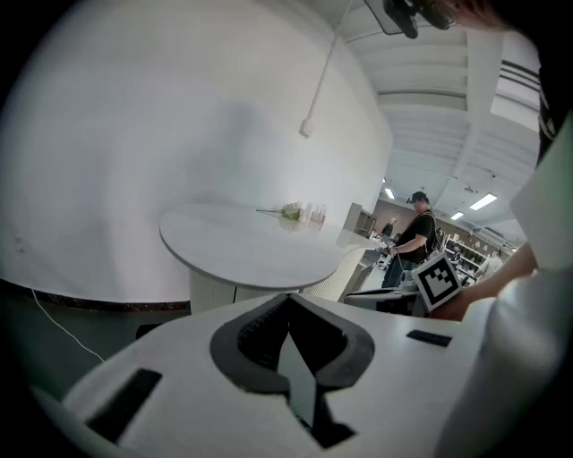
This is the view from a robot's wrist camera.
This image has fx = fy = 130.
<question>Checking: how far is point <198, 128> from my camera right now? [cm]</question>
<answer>45.6 cm</answer>
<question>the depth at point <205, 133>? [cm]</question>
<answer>48.5 cm</answer>
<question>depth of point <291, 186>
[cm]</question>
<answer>89.8 cm</answer>
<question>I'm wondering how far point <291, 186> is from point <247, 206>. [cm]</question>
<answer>33.9 cm</answer>
